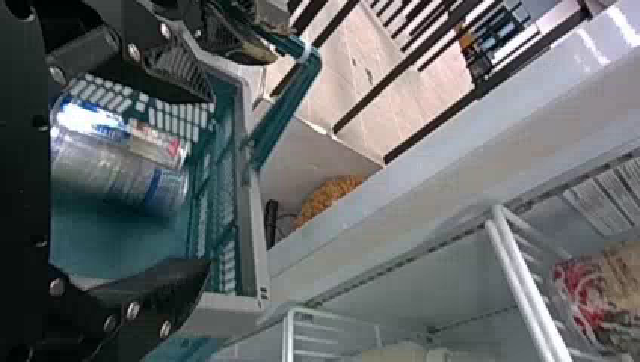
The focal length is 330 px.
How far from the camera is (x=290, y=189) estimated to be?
1426mm

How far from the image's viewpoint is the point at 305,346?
1.365 feet

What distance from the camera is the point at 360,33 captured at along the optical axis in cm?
214.2

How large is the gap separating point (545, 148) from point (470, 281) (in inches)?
8.92

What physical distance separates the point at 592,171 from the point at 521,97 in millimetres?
95

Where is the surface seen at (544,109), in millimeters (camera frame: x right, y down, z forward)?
(138, -44, 205)

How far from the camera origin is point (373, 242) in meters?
0.32

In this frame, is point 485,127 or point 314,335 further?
point 314,335

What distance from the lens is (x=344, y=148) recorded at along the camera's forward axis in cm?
125.6

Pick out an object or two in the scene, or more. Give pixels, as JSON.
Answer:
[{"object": "blue-and-silver can", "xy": [124, 130]}, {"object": "silver can", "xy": [120, 174]}, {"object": "basket", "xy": [252, 227]}]

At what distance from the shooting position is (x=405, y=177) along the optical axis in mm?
274

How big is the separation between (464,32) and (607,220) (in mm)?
3534

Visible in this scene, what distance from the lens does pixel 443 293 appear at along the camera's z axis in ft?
1.41

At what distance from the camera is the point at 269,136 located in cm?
28.0

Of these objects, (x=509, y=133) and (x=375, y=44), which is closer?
(x=509, y=133)

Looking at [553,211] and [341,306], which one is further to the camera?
[341,306]

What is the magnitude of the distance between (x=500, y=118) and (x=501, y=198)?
80 mm

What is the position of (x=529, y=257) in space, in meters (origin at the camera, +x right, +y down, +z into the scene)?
(0.159, 0.061, 0.254)
